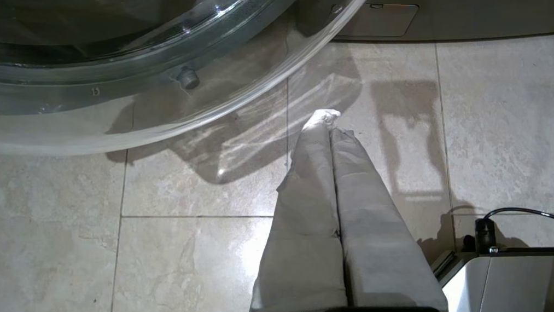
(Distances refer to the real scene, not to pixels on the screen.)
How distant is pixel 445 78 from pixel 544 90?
220 mm

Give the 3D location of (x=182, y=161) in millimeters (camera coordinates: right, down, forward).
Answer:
(-192, 12, 737)

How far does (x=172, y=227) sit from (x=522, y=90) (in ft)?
2.622

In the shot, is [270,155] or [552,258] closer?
[552,258]

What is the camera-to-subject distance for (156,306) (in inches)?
26.73

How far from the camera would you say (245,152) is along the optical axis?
2.415 ft

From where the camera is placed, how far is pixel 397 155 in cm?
72.2

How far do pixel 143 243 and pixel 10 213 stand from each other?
27.9 cm

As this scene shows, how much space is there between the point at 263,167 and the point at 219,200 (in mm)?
110

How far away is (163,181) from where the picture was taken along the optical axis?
0.730 metres

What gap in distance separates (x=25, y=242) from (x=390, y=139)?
76.0 centimetres

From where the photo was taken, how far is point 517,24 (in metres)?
0.702

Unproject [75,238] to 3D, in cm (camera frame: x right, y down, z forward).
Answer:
(-39.7, 16.3, 71.3)

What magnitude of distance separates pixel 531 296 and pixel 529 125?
0.445 m

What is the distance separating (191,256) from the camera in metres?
0.696

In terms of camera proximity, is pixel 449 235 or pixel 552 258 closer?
pixel 552 258

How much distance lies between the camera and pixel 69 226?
718mm

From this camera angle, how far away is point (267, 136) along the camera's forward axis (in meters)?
0.742

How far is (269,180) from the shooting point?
0.722m

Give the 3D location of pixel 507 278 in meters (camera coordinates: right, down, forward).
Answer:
(0.293, 0.156, 0.428)

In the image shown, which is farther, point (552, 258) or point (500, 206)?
point (500, 206)
